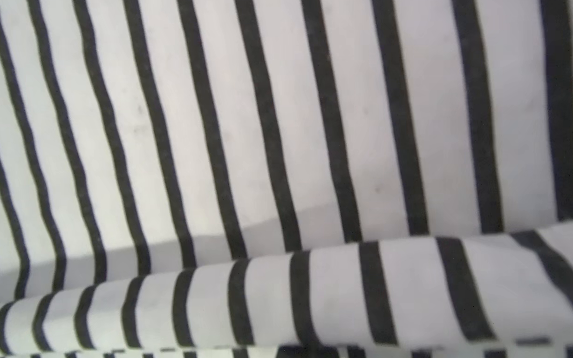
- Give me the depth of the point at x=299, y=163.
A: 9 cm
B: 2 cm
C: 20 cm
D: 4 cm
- A
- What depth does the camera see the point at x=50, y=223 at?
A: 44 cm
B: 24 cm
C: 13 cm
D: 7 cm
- C
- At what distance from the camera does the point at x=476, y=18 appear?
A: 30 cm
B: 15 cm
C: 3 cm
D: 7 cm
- D
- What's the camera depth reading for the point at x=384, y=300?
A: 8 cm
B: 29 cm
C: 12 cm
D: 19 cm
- A
